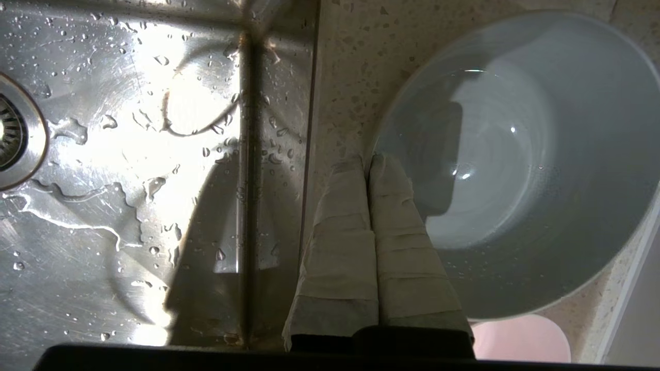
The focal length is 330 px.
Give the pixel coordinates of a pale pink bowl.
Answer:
[520,338]

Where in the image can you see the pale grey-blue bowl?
[516, 164]

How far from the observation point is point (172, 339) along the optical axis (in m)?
0.39

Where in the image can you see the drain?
(10, 131)

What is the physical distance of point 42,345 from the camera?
1.151 ft

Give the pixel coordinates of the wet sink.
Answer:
(129, 206)

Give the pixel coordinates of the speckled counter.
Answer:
[350,78]
